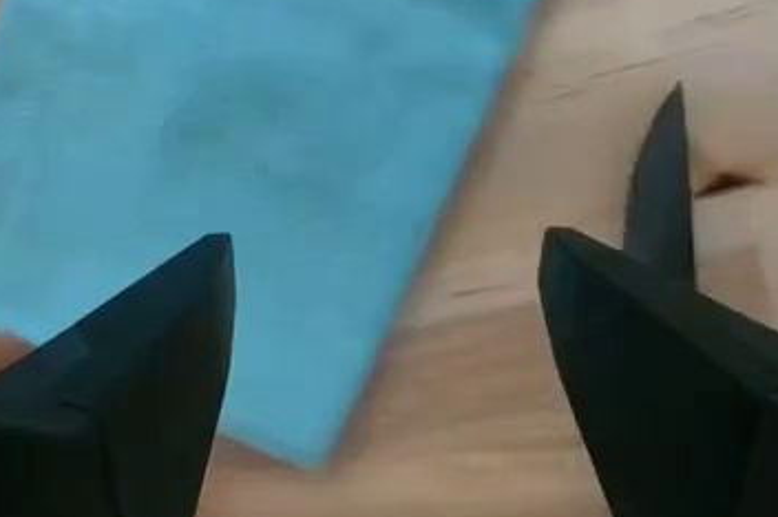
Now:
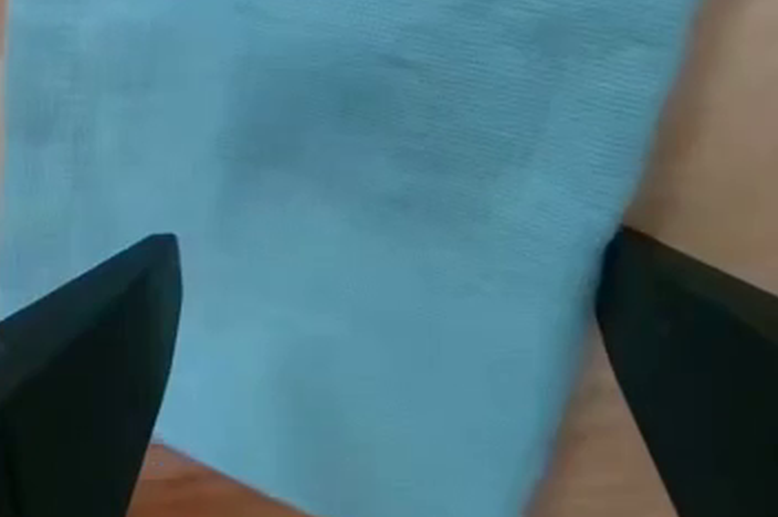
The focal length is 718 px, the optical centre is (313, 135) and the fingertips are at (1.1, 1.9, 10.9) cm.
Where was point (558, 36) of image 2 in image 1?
[412, 82]
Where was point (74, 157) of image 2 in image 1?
[35, 114]
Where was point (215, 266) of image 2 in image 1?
[136, 210]
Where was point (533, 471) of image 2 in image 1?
[355, 392]
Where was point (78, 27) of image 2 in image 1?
[65, 14]
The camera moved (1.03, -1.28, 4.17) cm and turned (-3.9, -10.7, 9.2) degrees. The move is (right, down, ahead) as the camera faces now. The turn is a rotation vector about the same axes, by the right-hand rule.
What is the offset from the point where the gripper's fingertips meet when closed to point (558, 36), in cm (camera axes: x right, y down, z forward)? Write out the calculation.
Same point in image 1: (412, 82)
Lens distortion: small
Without the rotation = (412, 82) rotated by (3.9, 10.7, -9.2) degrees = (540, 2)
Disparity in y = 2 - 36 = -34 px
Pixels from centre = 2 - 135 = -133 px
Depth = (focal length * move down - pixels from centre * move ahead) / disparity = (718 * (-1.28) - (-133) * 4.17) / (-34) = (-919.04 - (-554.61)) / (-34) = -364.43 / (-34) = 10.7 cm
Right of the camera = (x - centre x) * depth / focal length = (558 - 313) * 10.7 / 718 = 3.7 cm
Down from the camera = (y - centre y) * depth / focal length = (36 - 135) * 10.7 / 718 = -1.5 cm
Offset = (right, down, depth) - fingertips = (3.7, -1.5, 10.7) - (1.1, 1.9, 10.9) = (2.6, -3.4, -0.2) cm
Between the fingers? no
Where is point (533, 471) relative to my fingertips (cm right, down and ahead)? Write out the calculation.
Same point in image 1: (355, 392)
Lens distortion: small
Without the rotation = (355, 392) rotated by (3.9, 10.7, -9.2) degrees = (527, 325)
Disparity in y = 325 - 471 = -146 px
Pixels from centre = 325 - 135 = 190 px
Depth = (focal length * move down - pixels from centre * move ahead) / disparity = (718 * (-1.28) - 190 * 4.17) / (-146) = (-919.04 - 792.3) / (-146) = -1711.34 / (-146) = 11.7 cm
Right of the camera = (x - centre x) * depth / focal length = (533 - 313) * 11.7 / 718 = 3.6 cm
Down from the camera = (y - centre y) * depth / focal length = (471 - 135) * 11.7 / 718 = 5.5 cm
Offset = (right, down, depth) - fingertips = (3.6, 5.5, 11.7) - (1.1, 1.9, 10.9) = (2.5, 3.6, 0.8) cm
Between the fingers? no
